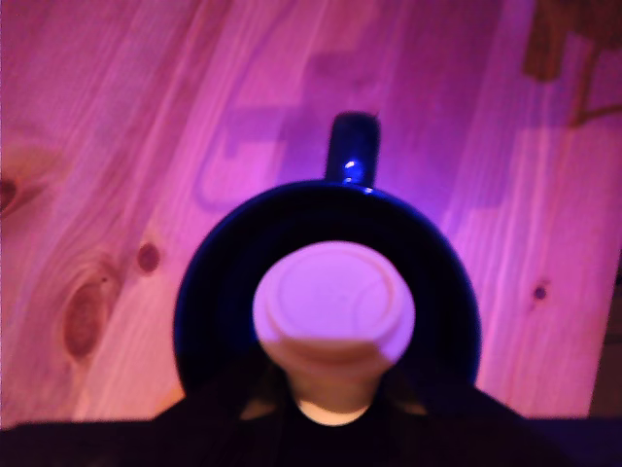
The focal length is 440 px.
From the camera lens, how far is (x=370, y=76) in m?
0.237

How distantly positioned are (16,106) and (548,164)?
0.279 meters

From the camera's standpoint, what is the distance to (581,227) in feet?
0.726

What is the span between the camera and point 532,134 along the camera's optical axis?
23.0 cm

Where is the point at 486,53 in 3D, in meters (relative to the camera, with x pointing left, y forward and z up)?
(-0.095, 0.239, 0.097)

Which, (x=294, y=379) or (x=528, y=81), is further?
(x=528, y=81)

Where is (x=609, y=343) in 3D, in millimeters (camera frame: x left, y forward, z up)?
(-143, 211, -52)

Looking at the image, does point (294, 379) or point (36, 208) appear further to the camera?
point (36, 208)

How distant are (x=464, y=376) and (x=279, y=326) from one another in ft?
0.192

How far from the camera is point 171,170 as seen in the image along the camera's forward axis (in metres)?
0.227

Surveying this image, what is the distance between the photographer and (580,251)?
21.9 centimetres

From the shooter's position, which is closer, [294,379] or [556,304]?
[294,379]

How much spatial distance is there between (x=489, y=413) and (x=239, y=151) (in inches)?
7.15

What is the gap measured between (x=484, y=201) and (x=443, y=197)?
20mm

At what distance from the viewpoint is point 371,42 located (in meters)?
0.241

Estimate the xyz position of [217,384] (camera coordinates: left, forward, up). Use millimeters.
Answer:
(19, 93, -32)

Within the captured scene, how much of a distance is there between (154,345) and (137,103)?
0.126 meters

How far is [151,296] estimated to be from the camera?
21.6 centimetres

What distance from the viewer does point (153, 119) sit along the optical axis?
0.763ft

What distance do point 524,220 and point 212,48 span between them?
186mm

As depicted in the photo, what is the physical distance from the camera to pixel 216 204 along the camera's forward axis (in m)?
0.224
